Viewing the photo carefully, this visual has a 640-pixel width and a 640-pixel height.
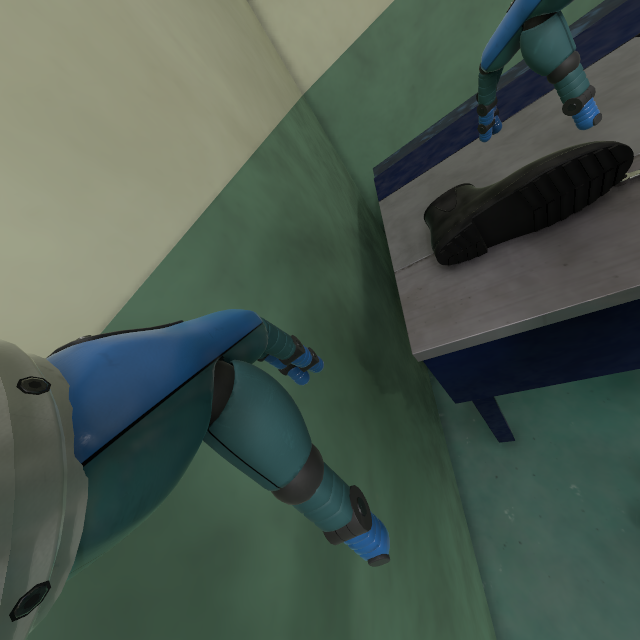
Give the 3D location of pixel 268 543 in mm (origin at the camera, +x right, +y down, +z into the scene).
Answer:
(-52, 225, 251)

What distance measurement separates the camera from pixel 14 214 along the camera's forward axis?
18.8cm

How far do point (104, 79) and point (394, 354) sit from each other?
2.787ft

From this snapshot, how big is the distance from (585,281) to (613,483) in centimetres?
73.1

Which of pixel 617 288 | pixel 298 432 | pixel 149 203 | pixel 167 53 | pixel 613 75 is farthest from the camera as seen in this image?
pixel 613 75

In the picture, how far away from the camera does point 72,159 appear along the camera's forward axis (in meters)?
0.236

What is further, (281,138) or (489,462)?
(489,462)

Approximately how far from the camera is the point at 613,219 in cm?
37.9

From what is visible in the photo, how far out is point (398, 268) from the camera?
619 mm

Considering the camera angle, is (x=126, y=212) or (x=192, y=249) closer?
(x=126, y=212)

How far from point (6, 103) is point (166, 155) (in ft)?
0.472

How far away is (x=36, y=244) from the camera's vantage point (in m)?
0.192

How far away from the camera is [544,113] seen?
0.623 m

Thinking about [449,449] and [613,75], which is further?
[449,449]

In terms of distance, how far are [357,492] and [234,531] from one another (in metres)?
0.192

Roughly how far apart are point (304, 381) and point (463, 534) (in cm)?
90.4

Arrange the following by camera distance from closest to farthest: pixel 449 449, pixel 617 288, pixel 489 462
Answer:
pixel 617 288
pixel 489 462
pixel 449 449

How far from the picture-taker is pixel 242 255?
0.384m

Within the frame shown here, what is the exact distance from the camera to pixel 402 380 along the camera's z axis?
2.652 ft

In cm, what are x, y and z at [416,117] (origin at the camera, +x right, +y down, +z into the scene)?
(47.4, -99.4, 122.2)

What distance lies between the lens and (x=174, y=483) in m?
0.061

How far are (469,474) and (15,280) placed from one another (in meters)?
1.164

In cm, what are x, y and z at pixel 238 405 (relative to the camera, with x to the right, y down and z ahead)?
(-2.5, 2.7, 7.7)
